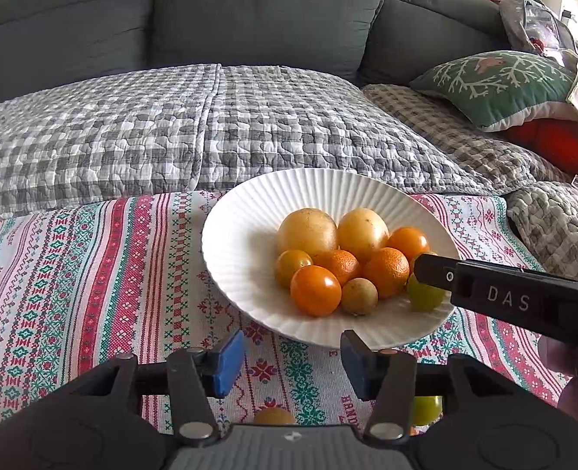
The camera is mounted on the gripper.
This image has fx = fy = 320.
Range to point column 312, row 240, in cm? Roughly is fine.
The camera is 24 cm from point column 312, row 240.
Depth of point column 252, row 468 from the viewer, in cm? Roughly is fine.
5 cm from the camera.
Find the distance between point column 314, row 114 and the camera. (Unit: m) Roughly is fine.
I'd estimate 0.42 m.
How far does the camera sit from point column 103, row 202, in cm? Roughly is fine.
Point column 103, row 202 sits about 31 cm away.
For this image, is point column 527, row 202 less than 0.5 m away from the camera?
yep
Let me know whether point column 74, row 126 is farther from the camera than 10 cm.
yep
